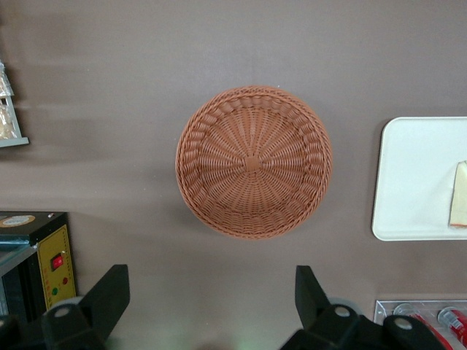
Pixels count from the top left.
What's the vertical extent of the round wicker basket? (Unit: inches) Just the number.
2.3
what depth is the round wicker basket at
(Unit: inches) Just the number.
22.6
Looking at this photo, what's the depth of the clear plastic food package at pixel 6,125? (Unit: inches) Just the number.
20.9
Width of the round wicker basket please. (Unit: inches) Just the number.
11.4
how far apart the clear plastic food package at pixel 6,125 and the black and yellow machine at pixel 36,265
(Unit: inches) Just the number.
10.5
